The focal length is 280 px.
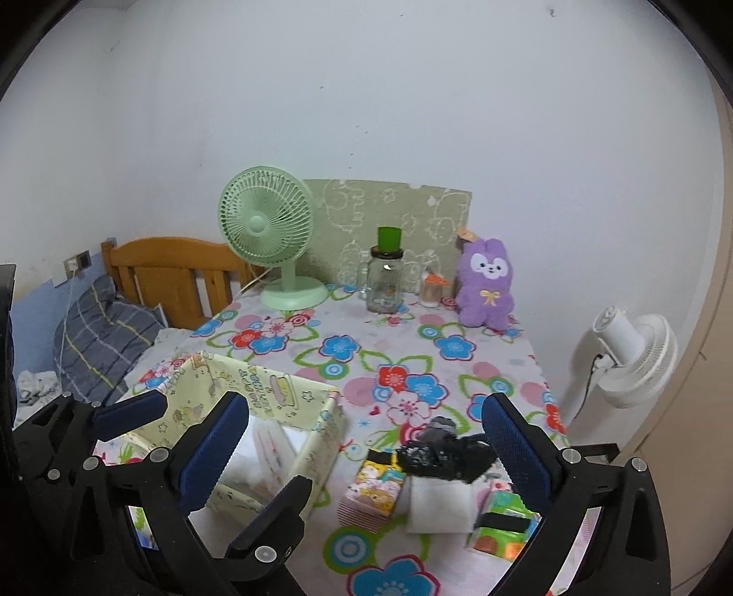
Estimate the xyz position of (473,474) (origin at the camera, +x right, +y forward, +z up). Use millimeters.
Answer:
(112, 242, -165)

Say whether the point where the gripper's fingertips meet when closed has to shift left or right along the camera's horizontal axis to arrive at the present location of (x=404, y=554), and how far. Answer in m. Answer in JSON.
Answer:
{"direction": "right", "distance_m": 0.039}

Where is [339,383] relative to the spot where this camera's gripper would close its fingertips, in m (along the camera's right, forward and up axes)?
(-0.039, 0.307, -0.073)

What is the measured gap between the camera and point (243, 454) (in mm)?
286

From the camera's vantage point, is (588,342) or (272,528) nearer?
(272,528)

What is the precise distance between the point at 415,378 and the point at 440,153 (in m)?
0.517

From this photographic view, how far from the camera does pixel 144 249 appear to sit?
0.848 metres

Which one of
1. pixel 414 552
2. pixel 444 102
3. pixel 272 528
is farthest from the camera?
pixel 444 102

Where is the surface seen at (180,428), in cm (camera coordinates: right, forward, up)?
(-23.0, 27.9, -14.3)

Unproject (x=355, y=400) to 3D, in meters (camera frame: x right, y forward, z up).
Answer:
(-0.012, 0.402, -0.127)

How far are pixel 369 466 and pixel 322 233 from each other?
23.98 inches

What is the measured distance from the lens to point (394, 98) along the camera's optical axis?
0.534 metres

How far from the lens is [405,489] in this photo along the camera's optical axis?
273 millimetres

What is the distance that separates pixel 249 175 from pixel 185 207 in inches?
19.35

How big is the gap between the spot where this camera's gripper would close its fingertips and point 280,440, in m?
0.206

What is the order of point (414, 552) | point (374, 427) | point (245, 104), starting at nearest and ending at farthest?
point (414, 552) < point (374, 427) < point (245, 104)

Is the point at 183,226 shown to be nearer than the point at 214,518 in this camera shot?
No

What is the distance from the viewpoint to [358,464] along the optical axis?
0.306 metres

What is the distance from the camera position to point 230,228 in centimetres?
52.0

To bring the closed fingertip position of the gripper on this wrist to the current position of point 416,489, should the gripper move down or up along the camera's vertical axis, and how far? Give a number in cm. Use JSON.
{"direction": "down", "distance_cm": 15.1}

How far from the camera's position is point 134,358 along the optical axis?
716mm

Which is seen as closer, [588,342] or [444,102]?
[444,102]

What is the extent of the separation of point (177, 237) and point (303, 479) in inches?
39.31

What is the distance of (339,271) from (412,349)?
13.88 inches

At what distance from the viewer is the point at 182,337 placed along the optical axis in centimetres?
66.0

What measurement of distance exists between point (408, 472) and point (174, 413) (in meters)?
0.283

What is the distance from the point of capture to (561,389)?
79.2cm
